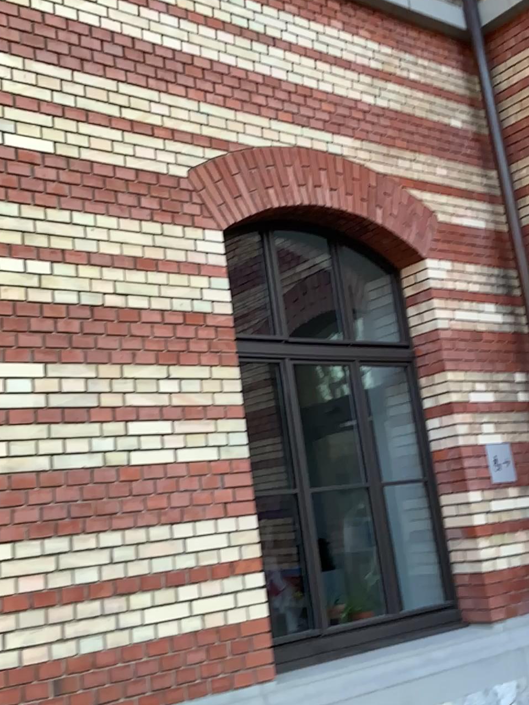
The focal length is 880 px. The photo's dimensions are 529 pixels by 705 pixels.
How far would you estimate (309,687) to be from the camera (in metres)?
4.36

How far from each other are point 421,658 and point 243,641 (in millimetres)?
1080

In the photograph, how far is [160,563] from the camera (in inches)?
161

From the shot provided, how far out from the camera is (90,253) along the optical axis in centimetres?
424

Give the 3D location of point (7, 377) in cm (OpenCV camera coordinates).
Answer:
(-113, 11, 385)

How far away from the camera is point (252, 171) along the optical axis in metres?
4.94

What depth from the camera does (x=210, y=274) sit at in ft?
15.3

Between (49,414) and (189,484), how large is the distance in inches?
31.3

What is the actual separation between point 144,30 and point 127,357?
6.13ft

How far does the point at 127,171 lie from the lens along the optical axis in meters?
4.49

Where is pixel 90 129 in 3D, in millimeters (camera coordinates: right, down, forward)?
(-882, -1130, 4398)

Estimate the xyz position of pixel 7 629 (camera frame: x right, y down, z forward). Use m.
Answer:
(-1.05, 1.14, 3.62)

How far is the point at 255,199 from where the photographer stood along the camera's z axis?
4.91 meters

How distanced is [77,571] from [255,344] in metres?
1.58

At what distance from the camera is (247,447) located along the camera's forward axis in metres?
4.63

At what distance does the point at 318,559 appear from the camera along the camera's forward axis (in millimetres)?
4969
